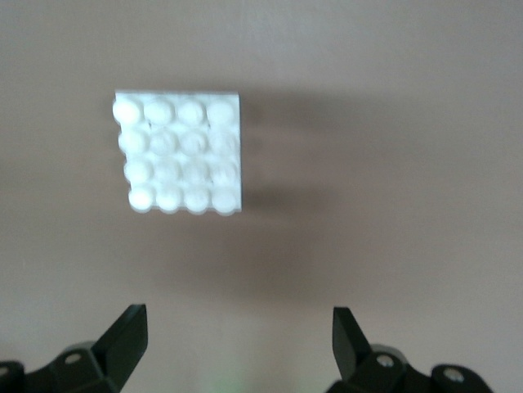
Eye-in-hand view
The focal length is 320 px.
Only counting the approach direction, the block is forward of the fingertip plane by 18.1 cm.
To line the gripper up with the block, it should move 7.7 cm to the left and 10.0 cm up.
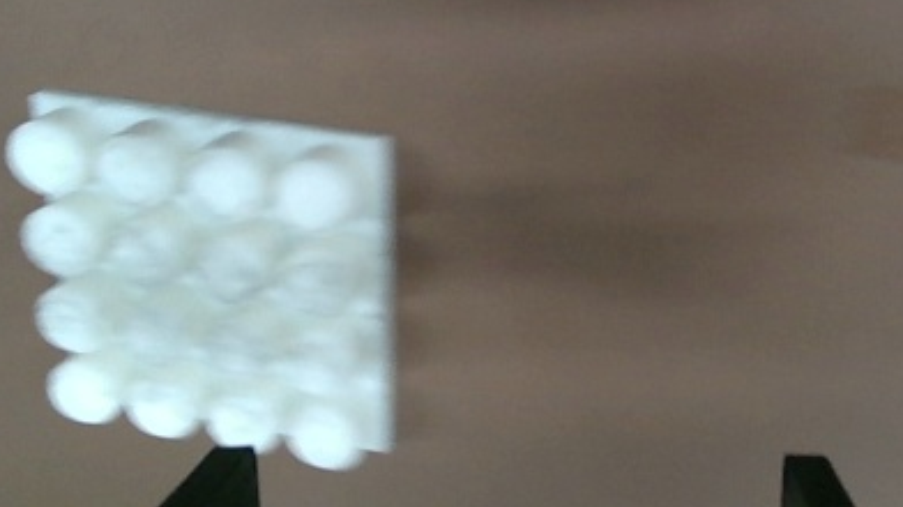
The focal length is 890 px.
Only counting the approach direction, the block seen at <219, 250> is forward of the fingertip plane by 13.0 cm.
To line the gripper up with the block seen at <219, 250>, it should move 10.8 cm to the left and 1.0 cm up.
